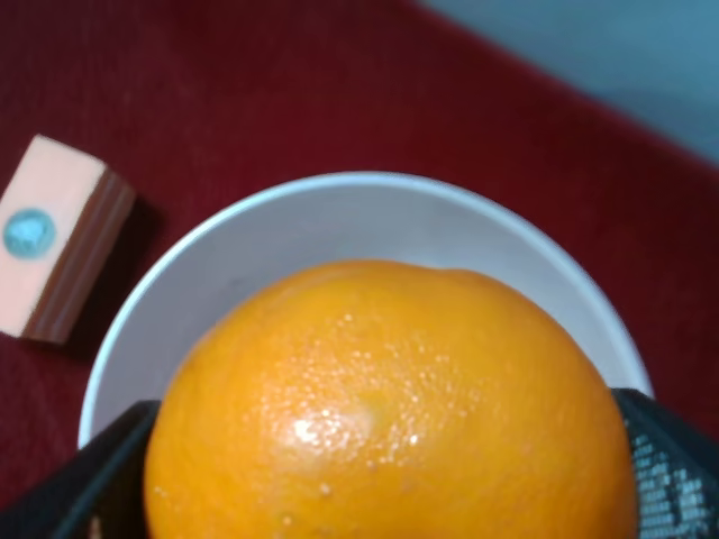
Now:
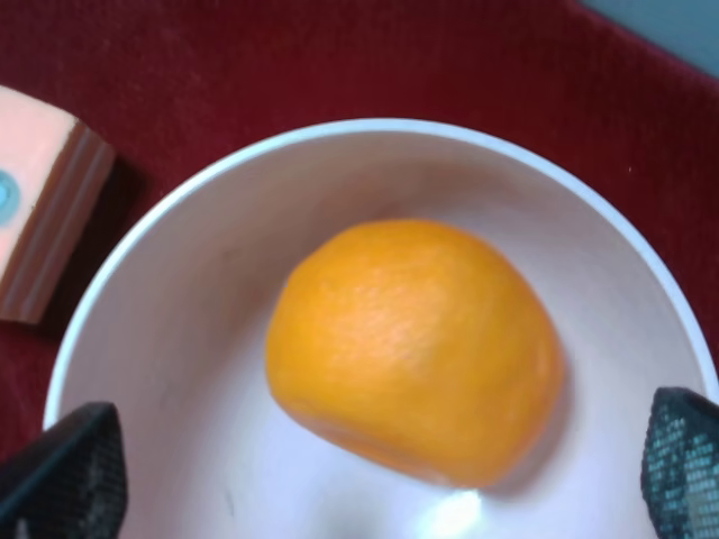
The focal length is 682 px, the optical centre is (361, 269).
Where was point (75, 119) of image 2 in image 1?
[104, 166]
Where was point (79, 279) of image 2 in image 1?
[101, 304]
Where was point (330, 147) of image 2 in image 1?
[324, 195]
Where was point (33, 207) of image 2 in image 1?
[66, 242]
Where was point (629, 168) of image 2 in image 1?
[586, 210]
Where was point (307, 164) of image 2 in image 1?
[304, 209]
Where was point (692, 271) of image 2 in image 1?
[641, 300]
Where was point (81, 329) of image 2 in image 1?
[112, 347]
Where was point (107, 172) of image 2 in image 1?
[128, 210]
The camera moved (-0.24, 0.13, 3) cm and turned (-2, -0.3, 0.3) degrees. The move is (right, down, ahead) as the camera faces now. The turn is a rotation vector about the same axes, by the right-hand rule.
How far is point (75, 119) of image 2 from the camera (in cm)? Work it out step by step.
Same point in image 1: (104, 166)
Lens distortion: small
Without the rotation = (104, 166) rotated by (2, 0.3, -0.3) degrees = (106, 143)
Disparity in x = 106 - 75 = 31 px
Pixels from centre = 106 - 361 = -255 px
Depth = (focal length · move right - pixels from centre · move ahead) / disparity = (682 · (-0.24) - (-255) · 3) / 31 = (-163.68 - (-765)) / 31 = 601.32 / 31 = 19.4 cm
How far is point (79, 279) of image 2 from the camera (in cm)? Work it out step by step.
Same point in image 1: (101, 304)
Lens distortion: small
Without the rotation = (101, 304) rotated by (2, 0.3, -0.3) degrees = (106, 281)
Disparity in x = 106 - 79 = 27 px
Pixels from centre = 106 - 361 = -255 px
Depth = (focal length · move right - pixels from centre · move ahead) / disparity = (682 · (-0.24) - (-255) · 3) / 27 = (-163.68 - (-765)) / 27 = 601.32 / 27 = 22.3 cm
